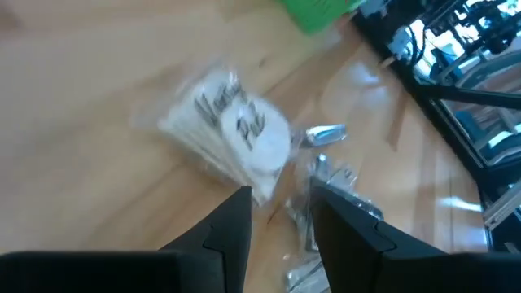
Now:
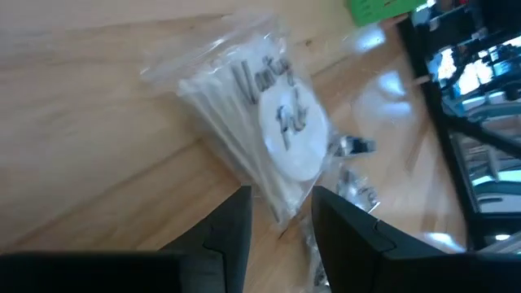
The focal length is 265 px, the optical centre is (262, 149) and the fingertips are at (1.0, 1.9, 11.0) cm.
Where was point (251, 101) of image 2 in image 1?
[212, 122]
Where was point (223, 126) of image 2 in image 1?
[197, 145]
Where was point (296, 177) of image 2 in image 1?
[266, 169]
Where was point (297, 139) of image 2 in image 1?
[258, 140]
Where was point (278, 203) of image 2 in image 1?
[255, 192]
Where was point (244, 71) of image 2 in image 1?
[205, 101]
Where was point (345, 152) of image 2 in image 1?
[313, 142]
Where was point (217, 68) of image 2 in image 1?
[184, 105]
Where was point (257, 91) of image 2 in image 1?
[216, 113]
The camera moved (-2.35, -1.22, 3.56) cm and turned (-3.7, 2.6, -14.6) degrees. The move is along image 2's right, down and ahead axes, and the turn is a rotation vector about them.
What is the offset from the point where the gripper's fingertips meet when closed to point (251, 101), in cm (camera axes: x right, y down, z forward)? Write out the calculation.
In image 1: (212, 122)
Lens distortion: small
Corrected for the turn = (212, 122) rotated by (3.7, -2.6, 14.6) degrees = (210, 91)
Parallax in x = 210 - 251 = -41 px
Pixels from centre = 210 - 262 = -52 px
Depth = (focal length * move right - pixels from centre * move ahead) / parallax = (265 * (-2.35) - (-52) * 3.56) / (-41) = (-622.75 - (-185.12)) / (-41) = -437.63 / (-41) = 10.7 cm
Right of the camera = (x - centre x) * depth / focal length = (251 - 262) * 10.7 / 265 = -0.4 cm
Down from the camera = (y - centre y) * depth / focal length = (101 - 149) * 10.7 / 265 = -1.9 cm
Offset = (right, down, depth) - fingertips = (-0.4, -1.9, 10.7) - (1.0, 1.9, 11.0) = (-1.4, -3.8, -0.3) cm
If I closed now, would that point be between the fingertips? no
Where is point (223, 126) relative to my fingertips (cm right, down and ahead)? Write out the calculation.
In image 1: (197, 145)
Lens distortion: small
Corrected for the turn = (197, 145) rotated by (3.7, -2.6, 14.6) degrees = (189, 110)
Parallax in x = 189 - 223 = -34 px
Pixels from centre = 189 - 262 = -73 px
Depth = (focal length * move right - pixels from centre * move ahead) / parallax = (265 * (-2.35) - (-73) * 3.56) / (-34) = (-622.75 - (-259.88)) / (-34) = -362.87 / (-34) = 10.7 cm
Right of the camera = (x - centre x) * depth / focal length = (223 - 262) * 10.7 / 265 = -1.6 cm
Down from the camera = (y - centre y) * depth / focal length = (126 - 149) * 10.7 / 265 = -0.9 cm
Offset = (right, down, depth) - fingertips = (-1.6, -0.9, 10.7) - (1.0, 1.9, 11.0) = (-2.6, -2.8, -0.3) cm
If I closed now, would that point be between the fingertips? no
